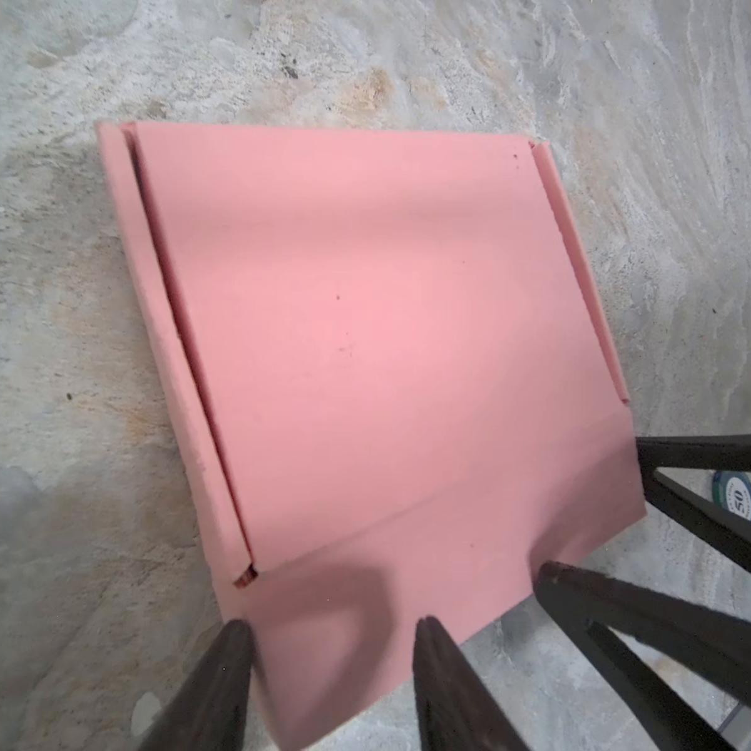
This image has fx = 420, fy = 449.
[request] Does reaching the round chip at <738, 497> mean moving the hand left or right?
[reply] right
[request] how far is the round chip at <738, 497> in front of gripper along the direction its pointing
Use mm.
[reply] 134
